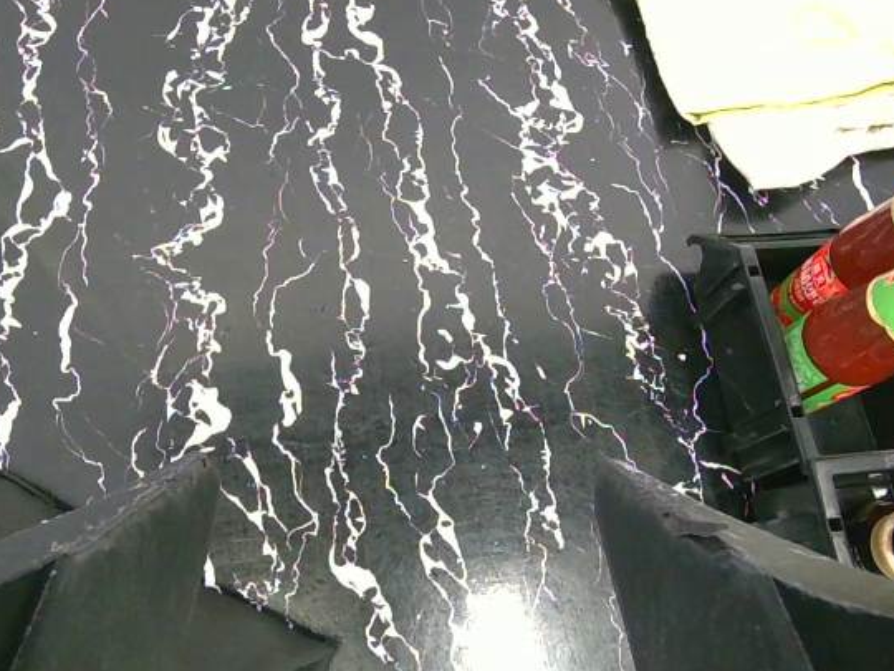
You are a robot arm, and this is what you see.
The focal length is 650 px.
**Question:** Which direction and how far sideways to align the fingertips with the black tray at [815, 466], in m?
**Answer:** 0.213 m to the right.

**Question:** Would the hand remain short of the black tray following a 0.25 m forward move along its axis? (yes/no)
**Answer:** No.

